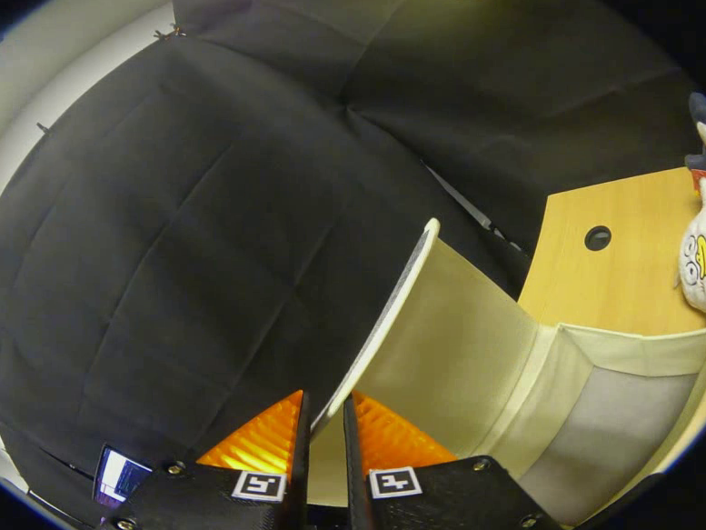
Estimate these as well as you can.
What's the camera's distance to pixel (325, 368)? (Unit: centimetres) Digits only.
79.7
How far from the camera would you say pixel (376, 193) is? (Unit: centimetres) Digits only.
84.0
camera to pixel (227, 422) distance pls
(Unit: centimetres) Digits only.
68.6
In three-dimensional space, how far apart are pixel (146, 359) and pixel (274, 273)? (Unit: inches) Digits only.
18.5
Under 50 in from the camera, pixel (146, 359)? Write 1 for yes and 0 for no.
1
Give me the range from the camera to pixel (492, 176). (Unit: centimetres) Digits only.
75.4
